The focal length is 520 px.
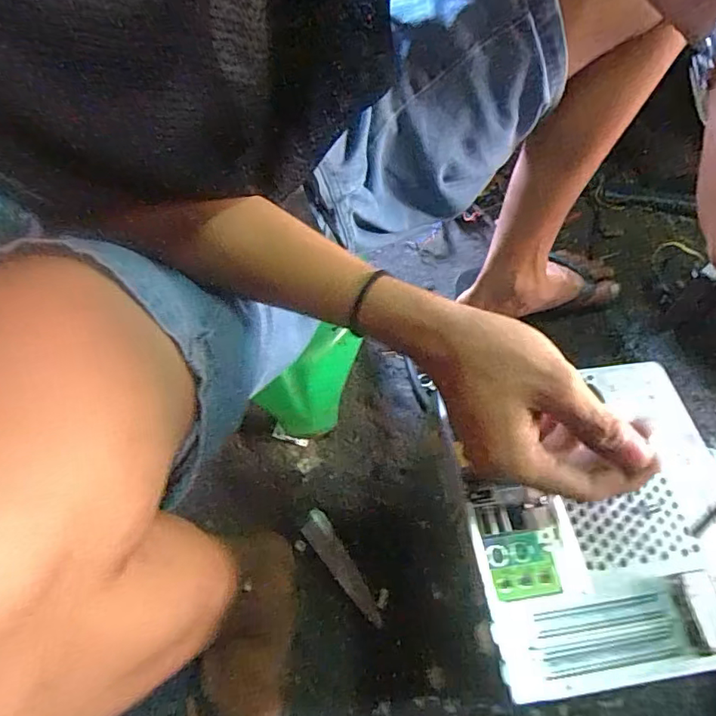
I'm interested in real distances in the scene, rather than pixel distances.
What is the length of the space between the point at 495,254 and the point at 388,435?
260 mm

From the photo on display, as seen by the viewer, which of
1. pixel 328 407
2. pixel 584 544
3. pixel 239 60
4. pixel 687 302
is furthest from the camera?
pixel 687 302

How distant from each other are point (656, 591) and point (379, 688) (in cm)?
33.6

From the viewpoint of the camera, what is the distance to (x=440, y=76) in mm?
452

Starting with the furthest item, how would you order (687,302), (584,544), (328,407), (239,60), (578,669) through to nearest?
(687,302)
(328,407)
(584,544)
(578,669)
(239,60)

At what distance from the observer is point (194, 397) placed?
0.940 feet

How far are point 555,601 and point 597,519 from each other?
0.06 metres

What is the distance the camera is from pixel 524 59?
0.44 m

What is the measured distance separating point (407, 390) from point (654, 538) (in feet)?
1.28

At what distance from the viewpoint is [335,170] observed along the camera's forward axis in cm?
42.6

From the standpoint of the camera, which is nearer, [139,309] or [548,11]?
[139,309]

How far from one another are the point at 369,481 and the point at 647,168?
645 millimetres

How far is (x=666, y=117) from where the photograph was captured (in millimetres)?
792

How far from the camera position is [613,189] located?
32.71 inches

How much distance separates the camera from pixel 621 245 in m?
0.81

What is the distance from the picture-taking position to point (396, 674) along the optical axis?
0.54 metres

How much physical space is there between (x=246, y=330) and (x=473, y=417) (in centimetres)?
15.9

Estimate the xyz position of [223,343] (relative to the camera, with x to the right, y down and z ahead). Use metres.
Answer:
(-0.082, -0.009, 0.316)

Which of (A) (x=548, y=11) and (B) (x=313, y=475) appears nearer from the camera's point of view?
(A) (x=548, y=11)

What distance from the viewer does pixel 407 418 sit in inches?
26.40

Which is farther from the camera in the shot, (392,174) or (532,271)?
(532,271)

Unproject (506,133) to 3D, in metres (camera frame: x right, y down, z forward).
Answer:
(0.139, -0.210, 0.486)

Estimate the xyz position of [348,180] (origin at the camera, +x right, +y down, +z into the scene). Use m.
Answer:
(-0.008, -0.150, 0.439)
